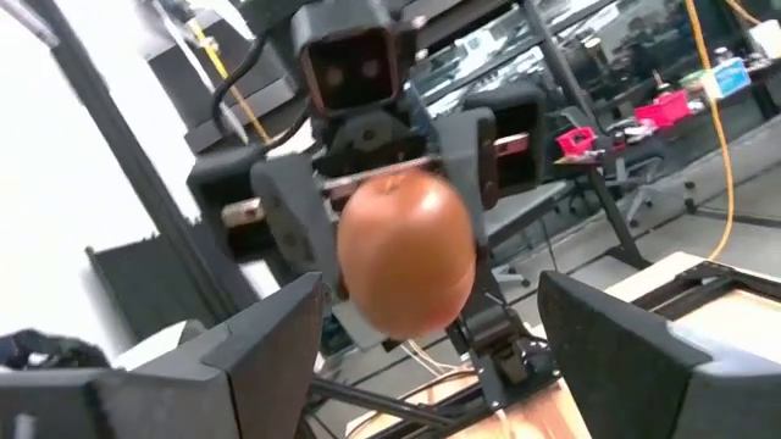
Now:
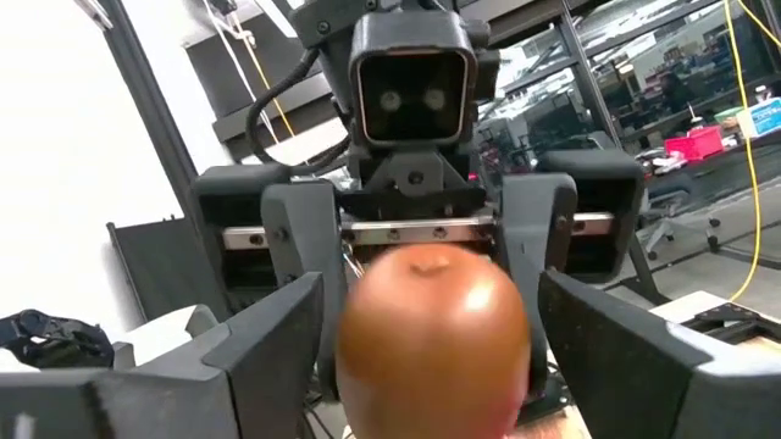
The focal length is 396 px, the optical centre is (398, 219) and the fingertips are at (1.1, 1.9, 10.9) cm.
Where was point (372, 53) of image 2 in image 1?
[314, 40]
